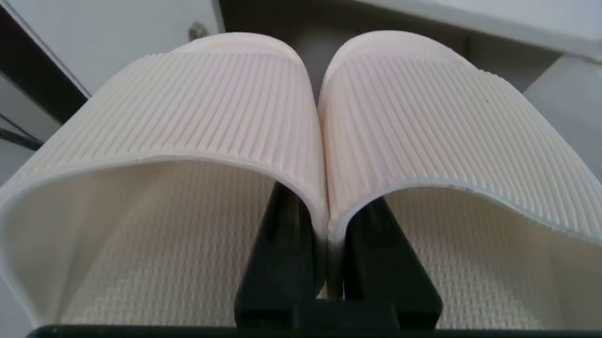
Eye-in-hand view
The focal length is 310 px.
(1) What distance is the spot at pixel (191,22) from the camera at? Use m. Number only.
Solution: 0.318
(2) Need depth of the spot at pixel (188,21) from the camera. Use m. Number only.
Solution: 0.318
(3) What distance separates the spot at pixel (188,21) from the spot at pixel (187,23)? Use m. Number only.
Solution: 0.003
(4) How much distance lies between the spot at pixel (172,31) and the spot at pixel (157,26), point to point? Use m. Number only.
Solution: 0.018
